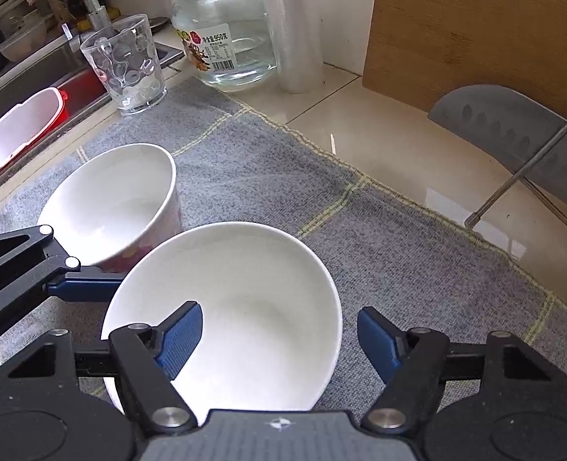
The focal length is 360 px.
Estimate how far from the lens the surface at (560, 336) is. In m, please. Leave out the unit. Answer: 0.163
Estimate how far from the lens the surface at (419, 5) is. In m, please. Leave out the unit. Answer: 0.182
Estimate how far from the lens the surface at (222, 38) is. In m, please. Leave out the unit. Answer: 0.316
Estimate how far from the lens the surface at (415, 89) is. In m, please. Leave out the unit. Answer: 0.214
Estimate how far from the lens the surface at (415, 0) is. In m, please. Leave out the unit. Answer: 0.182
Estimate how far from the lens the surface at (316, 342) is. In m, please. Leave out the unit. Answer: 0.150
